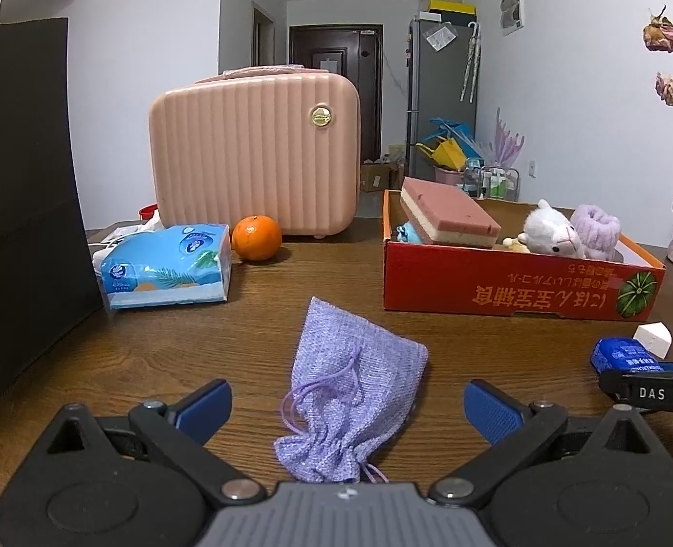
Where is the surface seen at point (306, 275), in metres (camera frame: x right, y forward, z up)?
(-0.035, 0.418, -0.002)

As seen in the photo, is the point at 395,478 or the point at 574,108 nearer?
the point at 395,478

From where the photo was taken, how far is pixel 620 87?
2.808ft

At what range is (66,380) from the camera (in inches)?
9.48

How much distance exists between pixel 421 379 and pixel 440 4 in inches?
130.88

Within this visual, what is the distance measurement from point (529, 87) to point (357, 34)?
3.12 meters

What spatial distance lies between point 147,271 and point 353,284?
21.8 cm

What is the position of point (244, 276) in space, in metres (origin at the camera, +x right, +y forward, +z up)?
(-0.108, 0.418, -0.003)

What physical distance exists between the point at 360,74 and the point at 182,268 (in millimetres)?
4587

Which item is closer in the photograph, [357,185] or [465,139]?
[357,185]

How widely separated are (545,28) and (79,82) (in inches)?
134.56

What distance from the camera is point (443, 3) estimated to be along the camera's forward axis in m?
2.41

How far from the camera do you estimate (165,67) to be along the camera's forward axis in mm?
2241

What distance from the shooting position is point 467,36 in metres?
2.38

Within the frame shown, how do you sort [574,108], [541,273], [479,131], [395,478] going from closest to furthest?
[395,478], [541,273], [574,108], [479,131]

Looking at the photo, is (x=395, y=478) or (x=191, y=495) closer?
(x=191, y=495)

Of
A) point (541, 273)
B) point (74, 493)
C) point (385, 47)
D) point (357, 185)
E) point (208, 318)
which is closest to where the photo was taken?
point (74, 493)

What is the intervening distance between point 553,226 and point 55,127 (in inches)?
18.90

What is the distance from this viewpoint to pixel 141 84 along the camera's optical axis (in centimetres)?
229.4

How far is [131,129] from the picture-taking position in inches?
96.36

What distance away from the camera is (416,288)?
1.084 ft

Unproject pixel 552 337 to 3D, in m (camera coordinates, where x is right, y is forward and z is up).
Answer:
(0.202, 0.297, -0.058)

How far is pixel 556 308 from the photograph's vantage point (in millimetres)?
319
